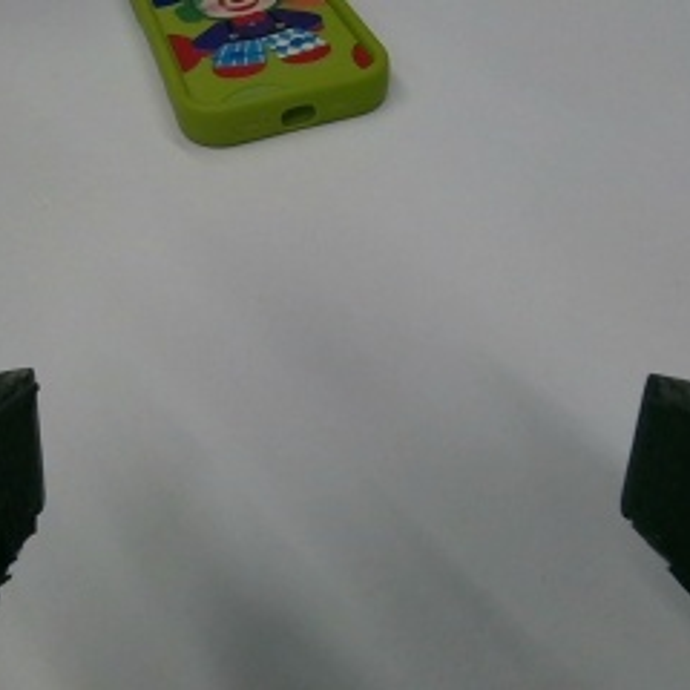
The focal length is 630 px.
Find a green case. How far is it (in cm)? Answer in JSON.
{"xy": [271, 64], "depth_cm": 21.5}
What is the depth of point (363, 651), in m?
0.120
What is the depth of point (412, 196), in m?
0.190
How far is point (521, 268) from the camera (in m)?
0.171
